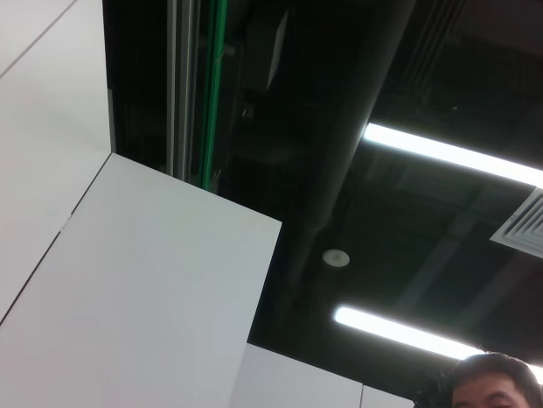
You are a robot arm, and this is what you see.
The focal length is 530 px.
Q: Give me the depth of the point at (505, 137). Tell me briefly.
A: The depth is 2.75 m.
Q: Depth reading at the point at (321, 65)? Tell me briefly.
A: 2.67 m or so.
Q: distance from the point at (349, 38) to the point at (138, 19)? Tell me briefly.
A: Around 0.99 m.
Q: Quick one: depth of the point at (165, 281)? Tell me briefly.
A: 0.95 m or so.
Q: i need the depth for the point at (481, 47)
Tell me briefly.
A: About 2.48 m from the camera.
